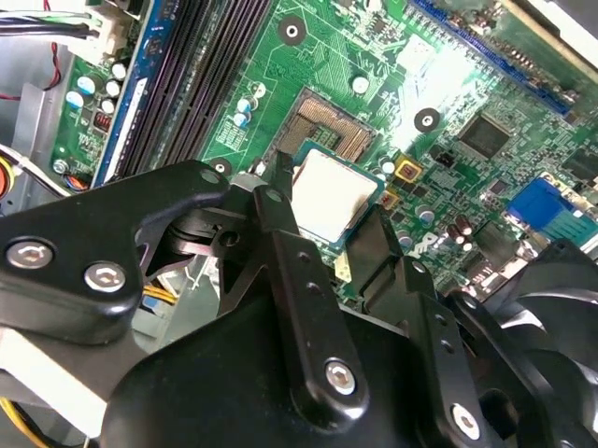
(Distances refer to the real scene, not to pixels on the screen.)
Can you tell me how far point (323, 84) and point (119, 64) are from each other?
0.295 ft

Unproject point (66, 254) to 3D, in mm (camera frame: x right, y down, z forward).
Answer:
(-40, 6, 64)

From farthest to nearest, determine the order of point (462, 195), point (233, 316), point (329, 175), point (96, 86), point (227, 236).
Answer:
1. point (462, 195)
2. point (96, 86)
3. point (329, 175)
4. point (227, 236)
5. point (233, 316)

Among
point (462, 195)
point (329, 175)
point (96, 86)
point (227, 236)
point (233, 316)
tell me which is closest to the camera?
point (233, 316)

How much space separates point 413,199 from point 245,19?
0.397 feet

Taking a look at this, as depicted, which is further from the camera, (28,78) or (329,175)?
(28,78)

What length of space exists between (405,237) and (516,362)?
114 millimetres

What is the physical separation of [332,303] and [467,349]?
0.058 metres

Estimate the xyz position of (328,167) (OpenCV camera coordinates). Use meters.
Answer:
(0.012, -0.021, 0.143)

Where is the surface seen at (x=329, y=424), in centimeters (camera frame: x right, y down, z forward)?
(0.5, 3.3, 5.9)

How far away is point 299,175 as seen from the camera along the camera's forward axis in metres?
0.145

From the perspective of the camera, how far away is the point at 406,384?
7.8 centimetres

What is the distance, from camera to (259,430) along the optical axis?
0.055 m

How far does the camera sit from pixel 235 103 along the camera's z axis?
17.7cm

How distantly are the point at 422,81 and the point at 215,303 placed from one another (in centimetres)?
15.3

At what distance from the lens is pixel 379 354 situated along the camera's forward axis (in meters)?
0.082

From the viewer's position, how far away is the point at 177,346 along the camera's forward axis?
62 mm

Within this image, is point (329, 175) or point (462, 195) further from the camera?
point (462, 195)

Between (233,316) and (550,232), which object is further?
(550,232)

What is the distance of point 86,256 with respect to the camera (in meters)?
0.065

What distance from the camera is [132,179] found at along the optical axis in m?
0.090

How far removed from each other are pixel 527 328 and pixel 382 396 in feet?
0.404

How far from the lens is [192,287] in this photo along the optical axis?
201 millimetres
